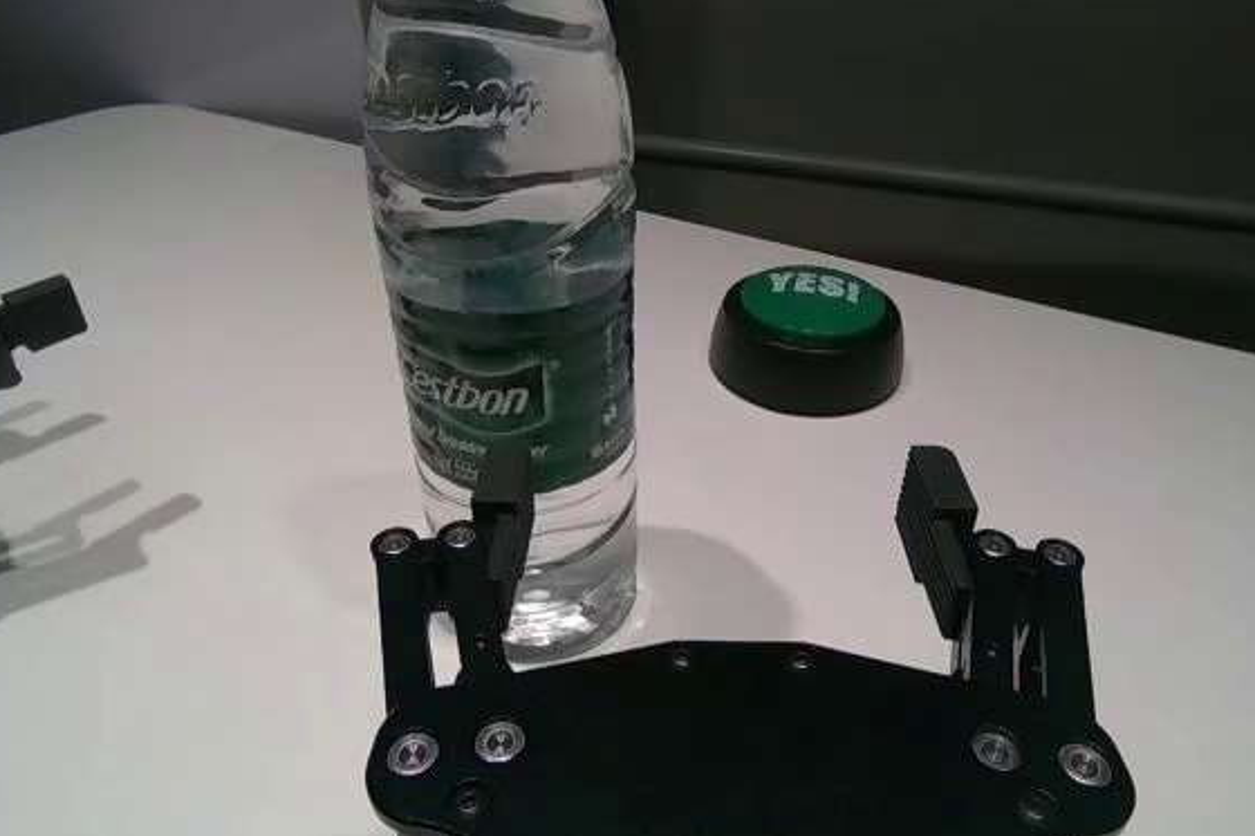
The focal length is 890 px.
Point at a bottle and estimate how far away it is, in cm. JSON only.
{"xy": [498, 104], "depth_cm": 18.1}
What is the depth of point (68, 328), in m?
0.285
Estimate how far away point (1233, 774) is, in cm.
23.5
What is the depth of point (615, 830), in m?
0.095
